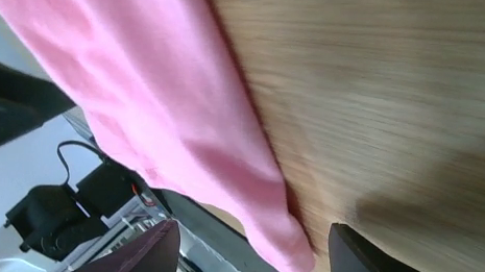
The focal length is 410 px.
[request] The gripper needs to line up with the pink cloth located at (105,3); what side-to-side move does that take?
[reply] Should be 1.7 inches to the left.
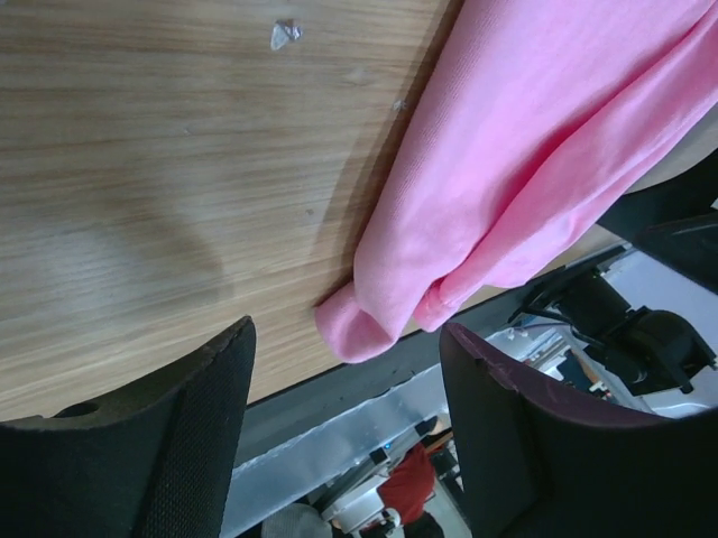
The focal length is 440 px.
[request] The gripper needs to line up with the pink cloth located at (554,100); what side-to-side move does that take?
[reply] Should be 3.0 inches to the right.
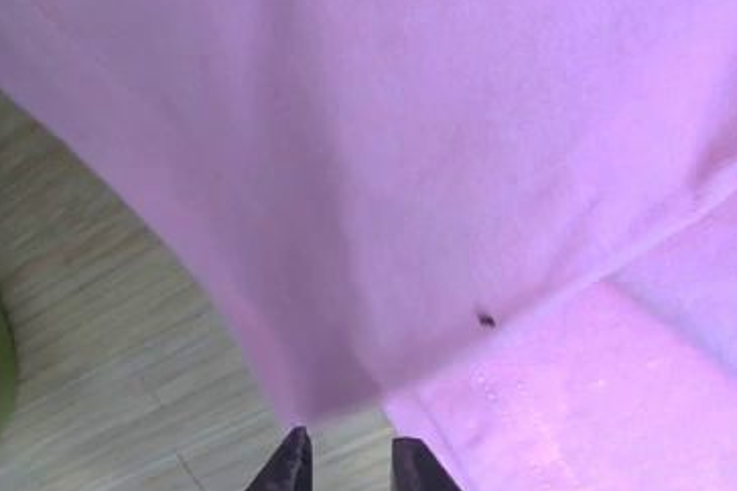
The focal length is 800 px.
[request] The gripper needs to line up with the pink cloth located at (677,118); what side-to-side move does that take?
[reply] Should be 2.2 inches to the right.
